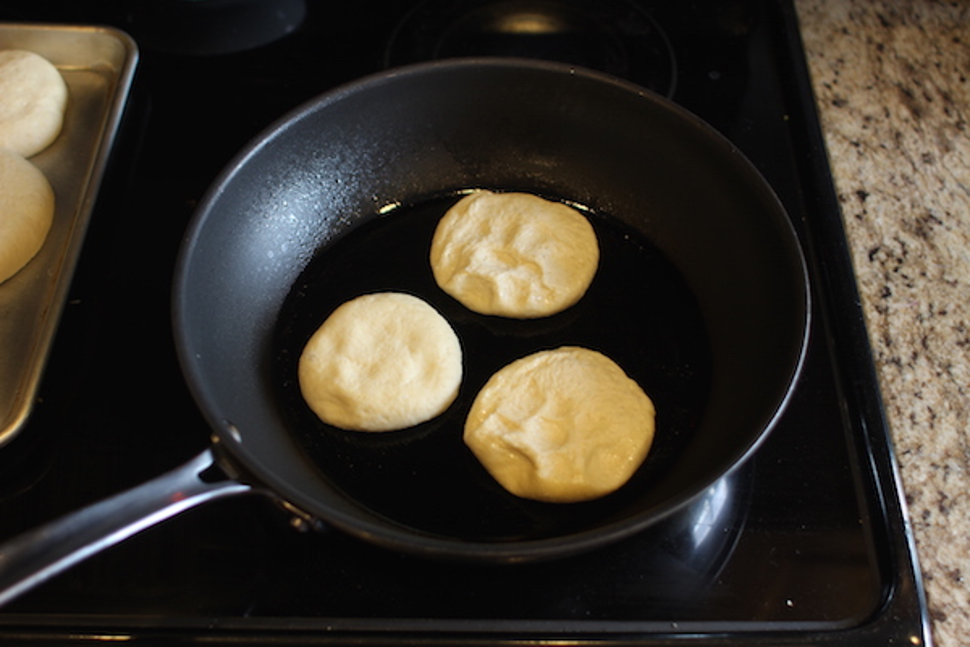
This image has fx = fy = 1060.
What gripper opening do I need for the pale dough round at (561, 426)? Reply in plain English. 10.1 cm or so.
